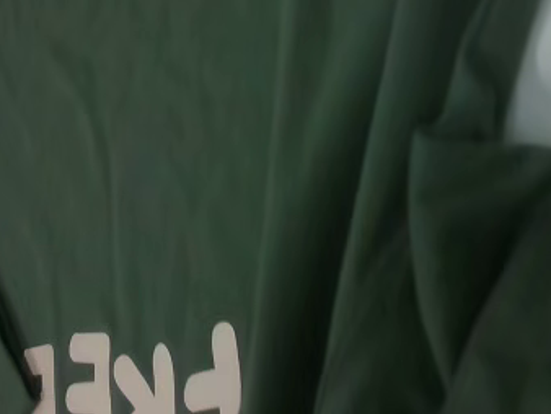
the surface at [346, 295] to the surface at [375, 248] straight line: 0.6 inches
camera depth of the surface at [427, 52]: 10.9 inches
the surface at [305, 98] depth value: 12.5 inches
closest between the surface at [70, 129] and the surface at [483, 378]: the surface at [483, 378]
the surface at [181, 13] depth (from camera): 15.0 inches
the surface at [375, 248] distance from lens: 11.0 inches
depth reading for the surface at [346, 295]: 11.1 inches
